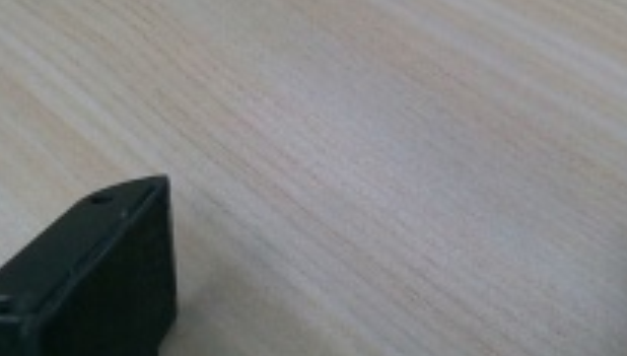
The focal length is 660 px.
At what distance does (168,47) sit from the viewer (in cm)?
13.5

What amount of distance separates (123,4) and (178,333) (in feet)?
0.233

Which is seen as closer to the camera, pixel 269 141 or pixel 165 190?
pixel 165 190

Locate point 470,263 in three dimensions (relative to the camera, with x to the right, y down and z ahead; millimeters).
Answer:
(27, 14, 110)

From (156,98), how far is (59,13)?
0.032 meters

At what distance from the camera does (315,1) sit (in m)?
0.137

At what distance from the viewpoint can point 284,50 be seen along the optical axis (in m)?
0.132

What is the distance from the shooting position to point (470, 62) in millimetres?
128

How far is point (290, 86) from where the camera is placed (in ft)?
0.422

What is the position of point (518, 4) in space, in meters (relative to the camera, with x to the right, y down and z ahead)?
(0.043, -0.036, 0.133)

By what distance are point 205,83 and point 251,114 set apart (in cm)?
1.2

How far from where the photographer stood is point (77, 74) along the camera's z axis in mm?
134

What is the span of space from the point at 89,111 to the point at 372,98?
5.4cm

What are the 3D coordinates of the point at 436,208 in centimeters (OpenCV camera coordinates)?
(2.2, 0.5, 11.5)

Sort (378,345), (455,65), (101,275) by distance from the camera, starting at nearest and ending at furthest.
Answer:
(101,275) → (378,345) → (455,65)

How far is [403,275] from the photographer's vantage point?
0.361 feet

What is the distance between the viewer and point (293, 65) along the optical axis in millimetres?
131

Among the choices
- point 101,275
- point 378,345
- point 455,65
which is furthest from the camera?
point 455,65

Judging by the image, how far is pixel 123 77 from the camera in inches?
5.22

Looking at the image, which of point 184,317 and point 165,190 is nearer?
point 165,190

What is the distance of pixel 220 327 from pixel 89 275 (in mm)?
44

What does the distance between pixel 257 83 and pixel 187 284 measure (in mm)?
41
